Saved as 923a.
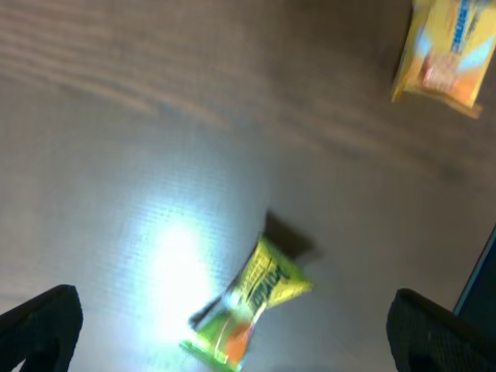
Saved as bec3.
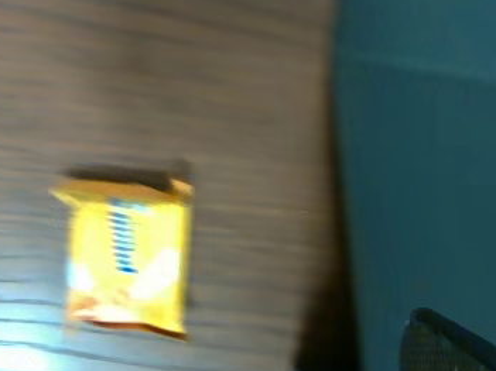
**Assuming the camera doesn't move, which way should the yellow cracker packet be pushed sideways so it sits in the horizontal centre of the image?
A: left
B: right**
B

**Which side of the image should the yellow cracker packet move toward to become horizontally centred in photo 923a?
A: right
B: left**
B

